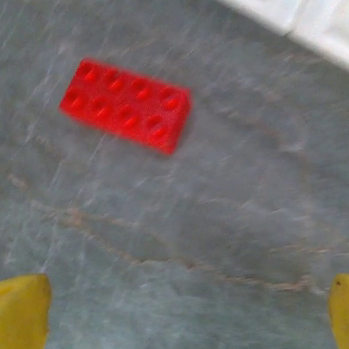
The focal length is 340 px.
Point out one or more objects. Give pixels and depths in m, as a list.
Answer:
- bin wall (317,8): 0.145 m

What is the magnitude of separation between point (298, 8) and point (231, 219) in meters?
0.105

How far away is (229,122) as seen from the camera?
186 mm

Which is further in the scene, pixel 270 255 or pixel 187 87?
pixel 187 87

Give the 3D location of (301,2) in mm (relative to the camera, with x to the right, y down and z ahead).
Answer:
(57, -77, 148)

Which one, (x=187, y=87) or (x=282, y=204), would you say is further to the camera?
(x=187, y=87)

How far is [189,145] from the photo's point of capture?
187mm

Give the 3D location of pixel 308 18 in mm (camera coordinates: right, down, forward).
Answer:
(61, -71, 149)

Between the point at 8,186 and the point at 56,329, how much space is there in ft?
0.273

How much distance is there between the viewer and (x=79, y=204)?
0.191 m

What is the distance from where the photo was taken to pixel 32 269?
0.615 feet

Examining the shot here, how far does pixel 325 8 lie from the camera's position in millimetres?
144

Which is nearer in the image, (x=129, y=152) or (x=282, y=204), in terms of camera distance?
(x=282, y=204)

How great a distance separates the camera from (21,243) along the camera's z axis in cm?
19.2

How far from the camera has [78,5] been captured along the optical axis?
219 mm

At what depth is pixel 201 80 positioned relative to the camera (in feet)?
0.635

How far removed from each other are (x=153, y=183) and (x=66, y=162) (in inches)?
2.07

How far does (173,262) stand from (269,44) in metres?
0.131
